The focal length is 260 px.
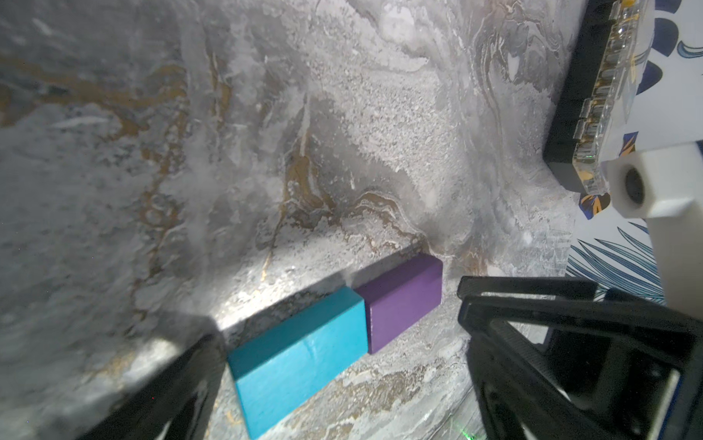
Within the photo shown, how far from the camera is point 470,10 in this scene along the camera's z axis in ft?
0.493

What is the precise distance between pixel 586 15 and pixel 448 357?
355 mm

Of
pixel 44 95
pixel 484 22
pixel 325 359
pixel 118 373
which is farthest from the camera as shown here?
pixel 484 22

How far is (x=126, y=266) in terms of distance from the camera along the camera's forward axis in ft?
0.250

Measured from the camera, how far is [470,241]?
0.210 m

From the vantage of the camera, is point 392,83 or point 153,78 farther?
point 392,83

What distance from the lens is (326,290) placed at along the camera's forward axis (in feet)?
0.417

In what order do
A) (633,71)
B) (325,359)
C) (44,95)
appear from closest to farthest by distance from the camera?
(44,95)
(325,359)
(633,71)

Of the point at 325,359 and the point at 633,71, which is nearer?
the point at 325,359

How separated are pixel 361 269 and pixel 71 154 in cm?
11.5

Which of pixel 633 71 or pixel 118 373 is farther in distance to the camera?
pixel 633 71

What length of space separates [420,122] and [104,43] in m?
0.131

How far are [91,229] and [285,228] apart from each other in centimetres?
5.7

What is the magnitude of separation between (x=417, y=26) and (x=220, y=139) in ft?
0.363

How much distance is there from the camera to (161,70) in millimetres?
70

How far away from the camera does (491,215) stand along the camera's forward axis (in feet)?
0.736

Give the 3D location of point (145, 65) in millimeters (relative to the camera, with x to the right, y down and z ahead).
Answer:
(-57, -40, 68)

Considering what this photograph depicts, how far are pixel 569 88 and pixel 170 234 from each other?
0.364 metres

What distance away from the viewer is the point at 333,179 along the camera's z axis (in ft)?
0.379

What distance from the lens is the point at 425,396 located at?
0.217 metres

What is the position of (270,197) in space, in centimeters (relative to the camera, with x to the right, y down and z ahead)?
(-3.2, -0.8, 9.9)

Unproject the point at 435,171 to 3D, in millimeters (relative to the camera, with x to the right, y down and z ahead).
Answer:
(52, -29, 162)

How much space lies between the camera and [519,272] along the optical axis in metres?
0.301
